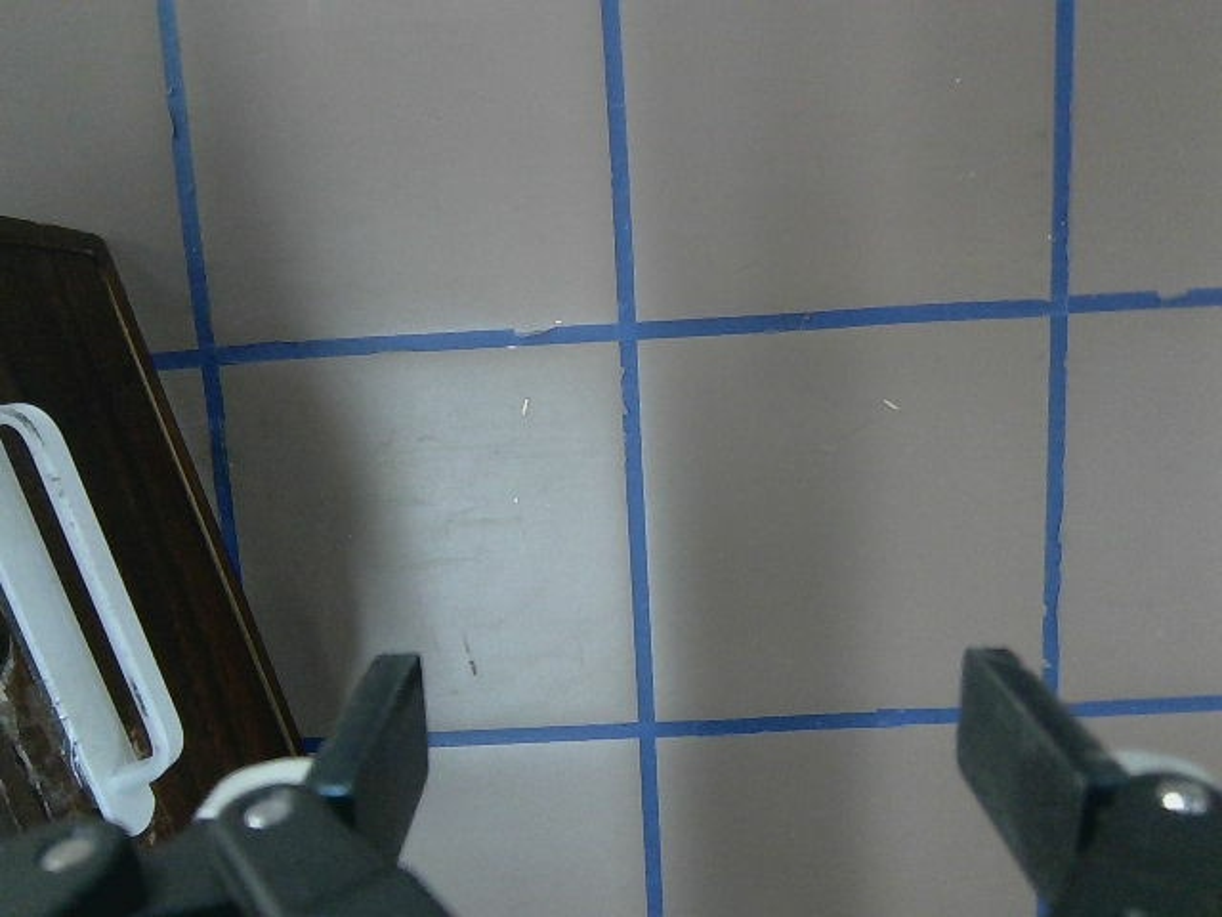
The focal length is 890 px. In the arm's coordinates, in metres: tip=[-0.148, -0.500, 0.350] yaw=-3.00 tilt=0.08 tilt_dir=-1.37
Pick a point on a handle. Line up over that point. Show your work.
Handle: pixel (107, 765)
Spot straight below the gripper: (664, 442)
Gap right in the image ≈ -0.231 m
Gap up in the image ≈ -0.110 m
Image right, in the arm's axes = (cos(yaw), sin(yaw)) = (cos(-3.00), sin(-3.00)) = (-0.990, -0.141)
Image up, in the arm's axes = (-sin(yaw), cos(yaw)) = (0.141, -0.990)
Move = gap right × image right + gap up × image up = -0.231 × (-0.990, -0.141) + (-0.110) × (0.141, -0.990) = (0.213, 0.141) m
Goal = tip + move = (-0.148, -0.500) + (0.213, 0.141) = (0.065, -0.359) m
Length of the move = √(0.213² + 0.141²) = 0.255 m
Lined up to begin with (within 0.02 m)? 0.255 ≥ 0.02, so no
